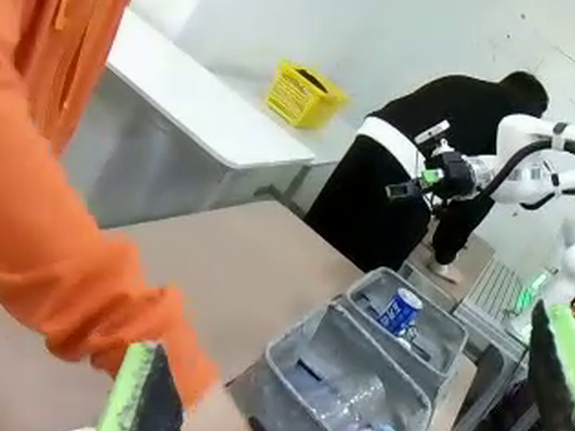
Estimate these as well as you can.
The spot at pixel 457,46 lies at roughly 343cm from the camera.
The vector from the spot at pixel 114,287 to the spot at pixel 168,59 has a length of 170cm.
The vector from the spot at pixel 506,335 to the spot at pixel 457,46 has a length of 185cm.
The direct distance between the spot at pixel 417,72 and the spot at pixel 298,371 works out to 287cm.
